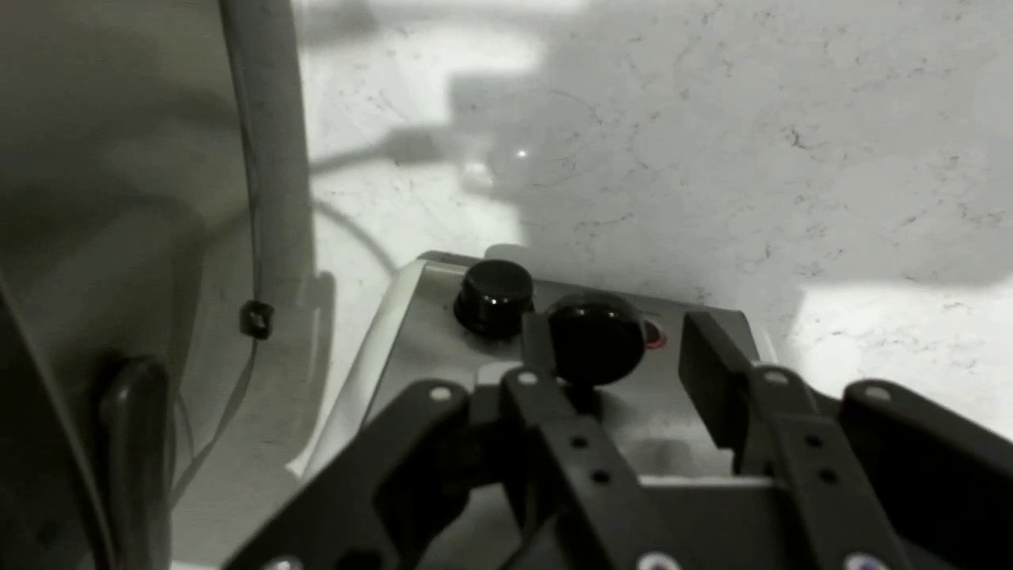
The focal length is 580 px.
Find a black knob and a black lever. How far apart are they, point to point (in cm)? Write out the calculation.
Black knob: at (497, 293), depth ≈ 19.9 cm
Black lever: at (602, 336), depth ≈ 16.4 cm
Offset in the image plane ≈ 3.3 cm
Depth offset = 19.9 - 16.4 = 3.5 cm
Straight-line distance = sqrt(offset in the image plane^2 + depth offset^2) = sqrt(3.3^2 + 3.5^2) = 4.8 cm
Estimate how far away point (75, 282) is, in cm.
12.9
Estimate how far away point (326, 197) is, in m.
0.251
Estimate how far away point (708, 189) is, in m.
0.231
